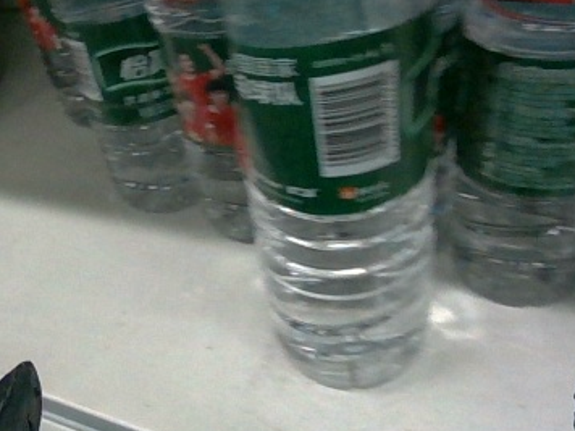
Find the distance between the spot at (339,260) and the camera. Measure in centimetres.
20.9 centimetres
Please estimate how far the spot at (327,367) lies from the spot at (566,226). Measure in centimetres.
10.5 centimetres
Please verify whether the lens is less than 10 centimetres from the spot at (415,126). Write 1 for yes and 0 for no.
0
Find the distance between the spot at (566,226) and the camera. Measure in centimetres.
25.1 centimetres
What is the distance between the camera and the spot at (126,91) in centimetres?
30.7 centimetres
Which is closer: the spot at (327,367), the spot at (425,144)?
The spot at (425,144)
The spot at (527,422): more than 50 centimetres from the lens or not? Write 1 for yes and 0 for no.
0
